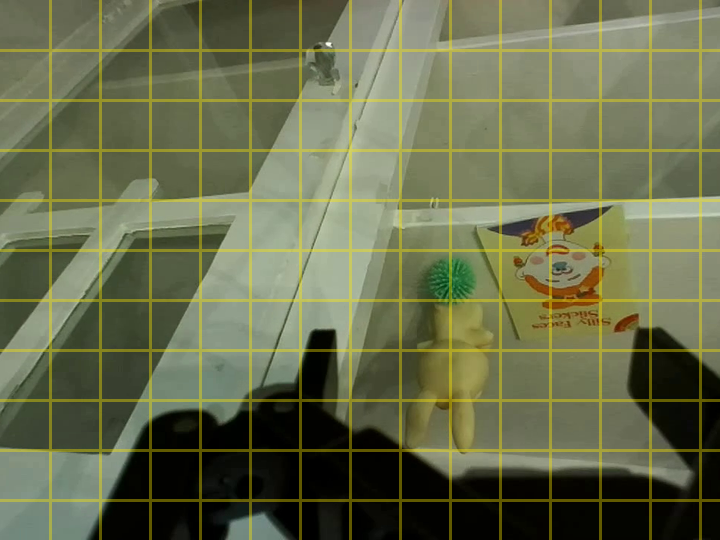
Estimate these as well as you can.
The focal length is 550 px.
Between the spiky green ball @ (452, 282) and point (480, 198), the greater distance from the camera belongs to point (480, 198).
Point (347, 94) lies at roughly 48 centimeters from the camera.
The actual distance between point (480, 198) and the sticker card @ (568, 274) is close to 34 centimeters.
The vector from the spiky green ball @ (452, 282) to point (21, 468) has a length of 30 centimeters.
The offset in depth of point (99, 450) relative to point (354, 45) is -24 centimeters.
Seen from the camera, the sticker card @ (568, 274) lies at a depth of 43 centimeters.
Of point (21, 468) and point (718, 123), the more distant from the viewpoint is point (718, 123).
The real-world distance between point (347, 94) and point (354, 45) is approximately 10 centimeters.
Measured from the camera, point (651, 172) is 67 centimeters away.
